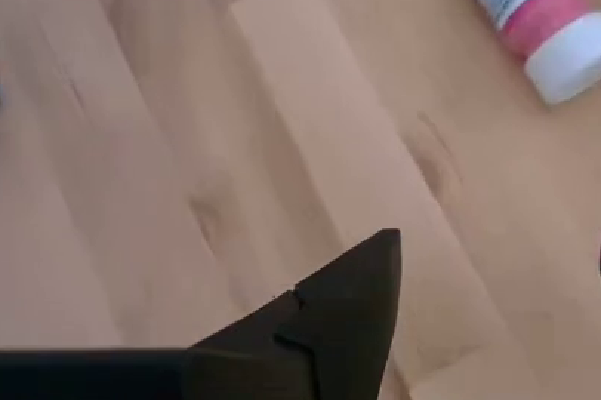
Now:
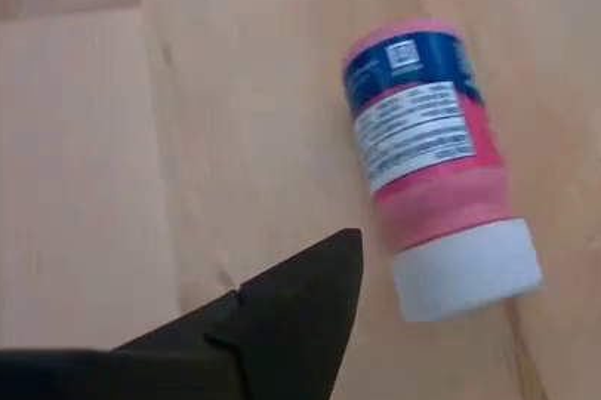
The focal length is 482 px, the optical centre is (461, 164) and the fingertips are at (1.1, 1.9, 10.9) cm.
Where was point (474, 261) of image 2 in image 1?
[578, 39]
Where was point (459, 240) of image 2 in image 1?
[564, 33]
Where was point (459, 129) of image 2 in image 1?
out of view
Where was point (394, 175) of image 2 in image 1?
[514, 8]
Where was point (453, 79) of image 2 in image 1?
out of view
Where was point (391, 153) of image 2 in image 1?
out of view
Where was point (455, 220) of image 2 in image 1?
[559, 22]
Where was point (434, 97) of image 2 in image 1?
out of view
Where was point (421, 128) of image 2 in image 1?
out of view
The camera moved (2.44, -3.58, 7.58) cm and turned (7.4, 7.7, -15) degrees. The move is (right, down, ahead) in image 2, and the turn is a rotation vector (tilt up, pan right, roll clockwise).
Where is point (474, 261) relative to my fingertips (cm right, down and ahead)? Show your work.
Match in image 1: (578, 39)
Lens distortion: small
Without the rotation = (578, 39) rotated by (-7.4, -7.7, 15) degrees = (529, 130)
Parallax in y = 130 - 261 = -131 px
Pixels from centre = 130 - 164 = -34 px
Depth = (focal length * move down - pixels from centre * move ahead) / parallax = (482 * (-3.58) - (-34) * 7.58) / (-131) = (-1725.56 - (-257.72)) / (-131) = -1467.84 / (-131) = 11.2 cm
Right of the camera = (x - centre x) * depth / focal length = (474 - 461) * 11.2 / 482 = 0.3 cm
Down from the camera = (y - centre y) * depth / focal length = (261 - 164) * 11.2 / 482 = 2.3 cm
Offset = (right, down, depth) - fingertips = (0.3, 2.3, 11.2) - (1.1, 1.9, 10.9) = (-0.8, 0.4, 0.3) cm
Between the fingers? yes
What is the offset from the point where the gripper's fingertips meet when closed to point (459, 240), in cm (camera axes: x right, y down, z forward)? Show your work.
Match in image 1: (564, 33)
Lens distortion: small
Without the rotation = (564, 33) rotated by (-7.4, -7.7, 15) degrees = (518, 121)
Parallax in y = 121 - 240 = -119 px
Pixels from centre = 121 - 164 = -43 px
Depth = (focal length * move down - pixels from centre * move ahead) / parallax = (482 * (-3.58) - (-43) * 7.58) / (-119) = (-1725.56 - (-325.94)) / (-119) = -1399.62 / (-119) = 11.8 cm
Right of the camera = (x - centre x) * depth / focal length = (459 - 461) * 11.8 / 482 = 0.0 cm
Down from the camera = (y - centre y) * depth / focal length = (240 - 164) * 11.8 / 482 = 1.9 cm
Offset = (right, down, depth) - fingertips = (0.0, 1.9, 11.8) - (1.1, 1.9, 10.9) = (-1.1, 0.0, 0.9) cm
Between the fingers? maybe
